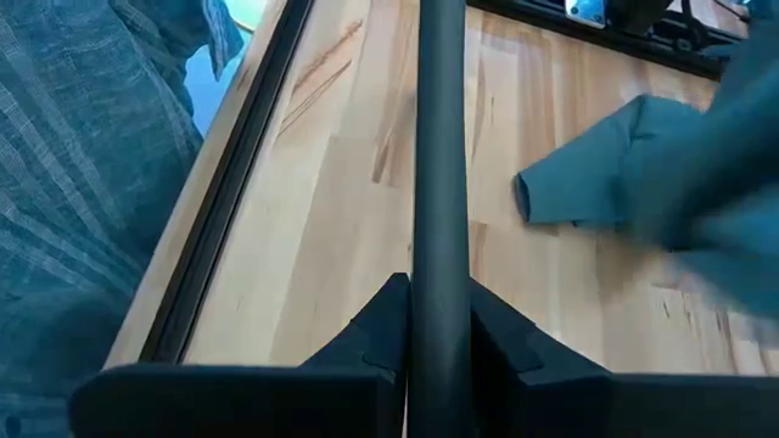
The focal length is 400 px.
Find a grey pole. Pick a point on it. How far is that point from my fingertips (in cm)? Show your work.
Where the fingertips would meet: pixel (429, 291), depth ≈ 11.0 cm
Grey pole: pixel (440, 378), depth ≈ 7.3 cm
Ahead = object depth - fingertip depth = 7.3 - 11.0 = -3.7 cm
Right of the fingertips ≈ -0.1 cm
Down from the fingertips ≈ 1.0 cm
Distance = √(ahead² + right² + down²) = √((-3.7)² + (-0.1)² + 1.0²) = 3.8 cm
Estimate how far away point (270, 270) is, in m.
0.297
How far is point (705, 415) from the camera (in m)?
0.036
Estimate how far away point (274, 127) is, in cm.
34.6
